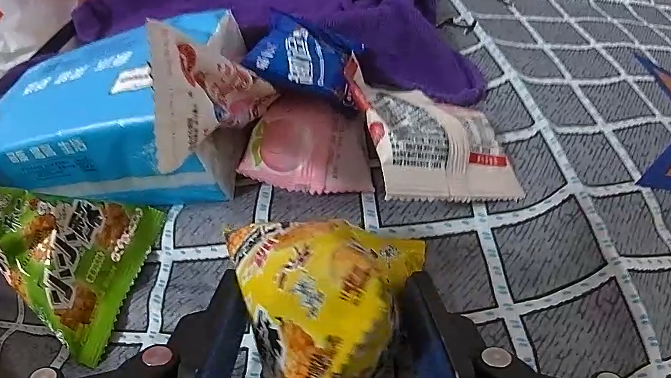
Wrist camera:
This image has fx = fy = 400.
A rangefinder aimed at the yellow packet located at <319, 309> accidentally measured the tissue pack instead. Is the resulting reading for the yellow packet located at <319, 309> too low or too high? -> Too high
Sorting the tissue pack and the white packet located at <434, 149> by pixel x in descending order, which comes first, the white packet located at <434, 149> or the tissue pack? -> The white packet
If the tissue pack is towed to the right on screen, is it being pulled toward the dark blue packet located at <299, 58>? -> Yes
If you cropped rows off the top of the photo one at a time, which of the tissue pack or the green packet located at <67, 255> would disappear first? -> The tissue pack
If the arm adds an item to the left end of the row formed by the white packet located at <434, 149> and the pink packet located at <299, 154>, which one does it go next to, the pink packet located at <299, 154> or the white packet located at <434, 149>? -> The pink packet
